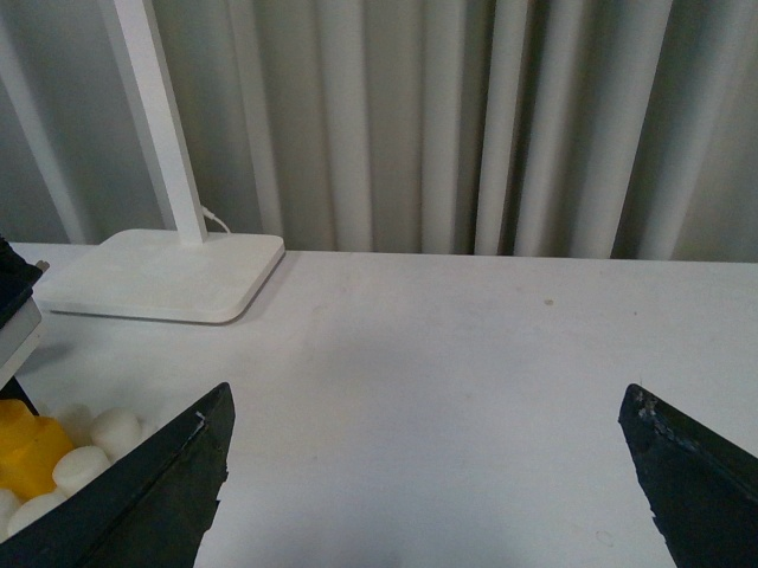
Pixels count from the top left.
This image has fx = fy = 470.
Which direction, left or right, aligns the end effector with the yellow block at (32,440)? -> left
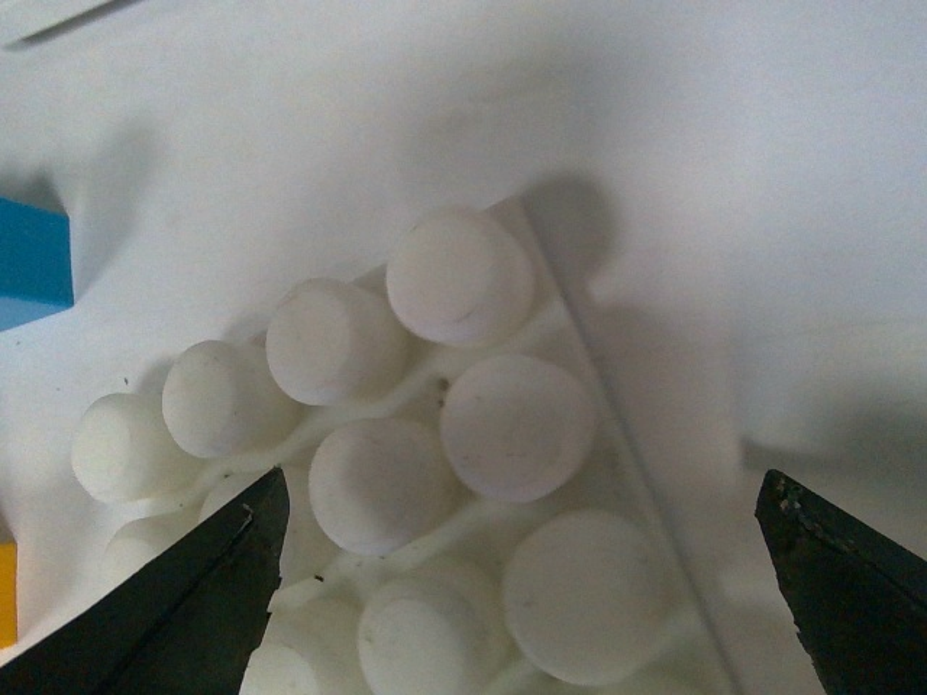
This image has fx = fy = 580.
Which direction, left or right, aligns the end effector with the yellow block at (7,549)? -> left
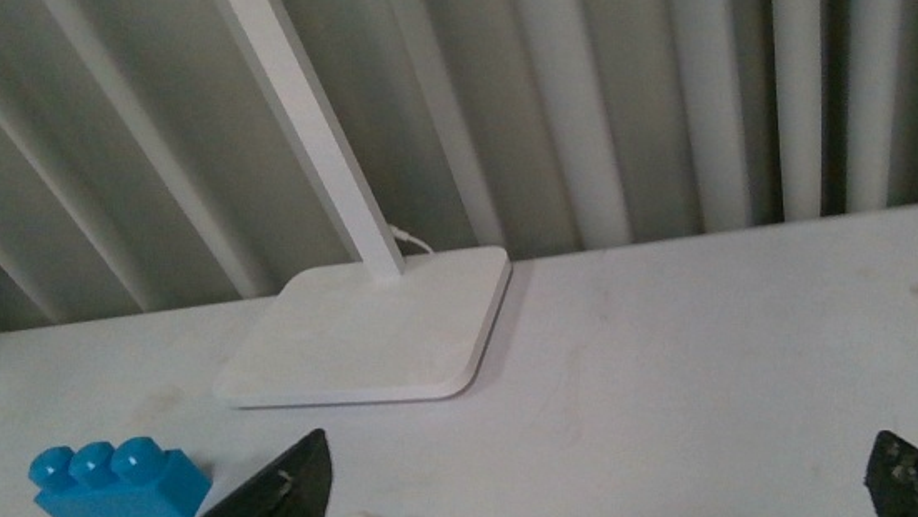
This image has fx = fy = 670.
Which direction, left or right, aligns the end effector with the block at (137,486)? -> left
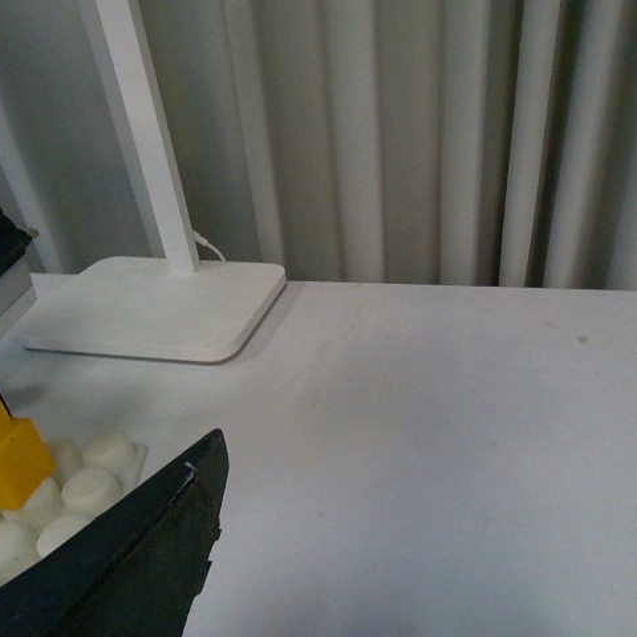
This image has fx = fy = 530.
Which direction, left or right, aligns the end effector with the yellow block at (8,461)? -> left
